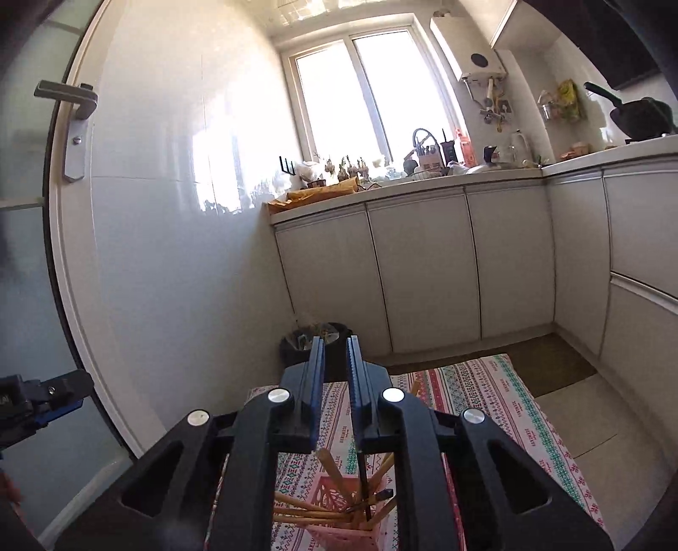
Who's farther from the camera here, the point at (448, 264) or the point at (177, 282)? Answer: the point at (448, 264)
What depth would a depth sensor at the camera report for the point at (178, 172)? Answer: 21.9in
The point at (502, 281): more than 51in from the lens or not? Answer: nope
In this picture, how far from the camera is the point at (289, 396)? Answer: 3.1in
